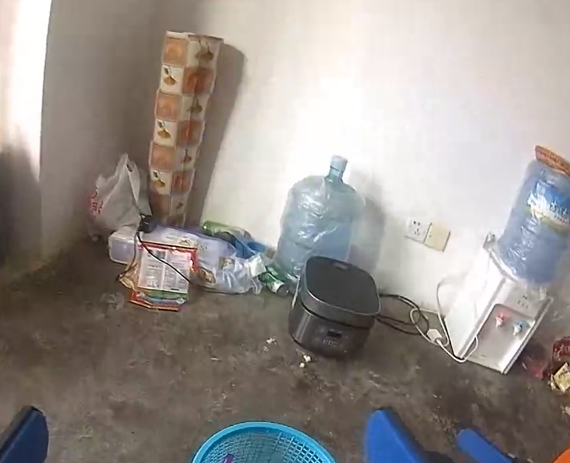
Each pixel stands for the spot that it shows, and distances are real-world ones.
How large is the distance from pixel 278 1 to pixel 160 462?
149.3cm

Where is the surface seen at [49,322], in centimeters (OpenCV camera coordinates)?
(-64.5, 23.8, 97.4)

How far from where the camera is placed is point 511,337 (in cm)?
132.6

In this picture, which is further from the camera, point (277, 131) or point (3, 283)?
point (277, 131)

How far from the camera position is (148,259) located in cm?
124.7

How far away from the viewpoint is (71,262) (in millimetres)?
1257

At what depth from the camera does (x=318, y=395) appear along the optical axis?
103.4 cm

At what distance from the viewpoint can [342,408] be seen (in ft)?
3.33

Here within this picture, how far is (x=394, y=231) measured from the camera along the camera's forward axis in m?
1.57

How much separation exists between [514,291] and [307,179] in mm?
820

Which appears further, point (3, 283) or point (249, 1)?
point (249, 1)

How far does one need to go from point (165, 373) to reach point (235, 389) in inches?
7.19

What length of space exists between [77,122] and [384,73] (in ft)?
3.48

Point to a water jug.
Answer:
(316, 221)

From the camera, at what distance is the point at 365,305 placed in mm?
1142

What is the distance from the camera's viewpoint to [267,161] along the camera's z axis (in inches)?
62.30

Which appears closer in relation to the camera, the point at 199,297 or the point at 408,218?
the point at 199,297

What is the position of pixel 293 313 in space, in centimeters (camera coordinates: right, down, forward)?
(2.7, 24.1, 120.7)
